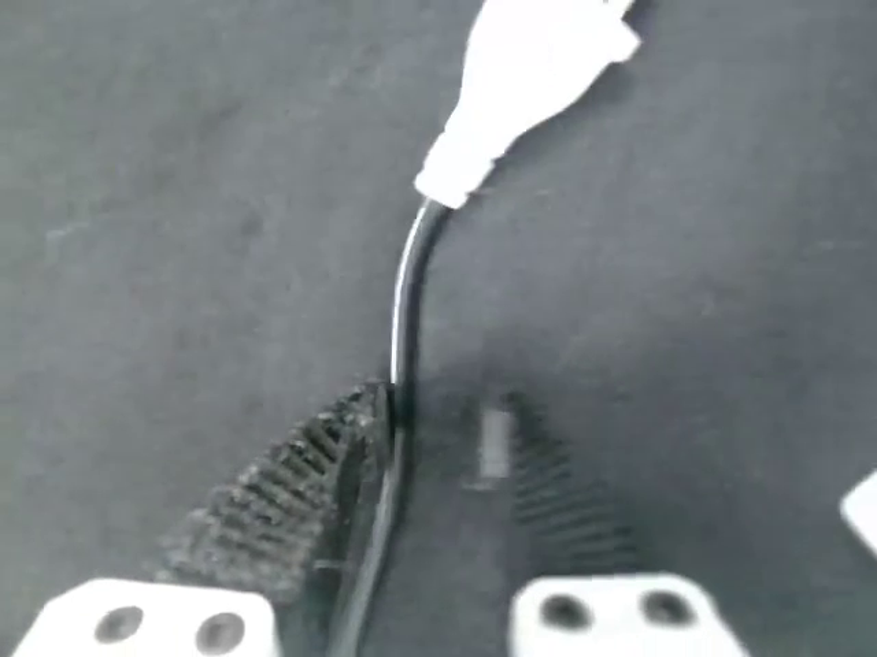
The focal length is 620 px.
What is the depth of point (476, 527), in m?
0.118
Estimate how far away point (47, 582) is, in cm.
13.0
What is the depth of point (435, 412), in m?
0.114
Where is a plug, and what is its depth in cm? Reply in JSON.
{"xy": [537, 54], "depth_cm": 9.9}
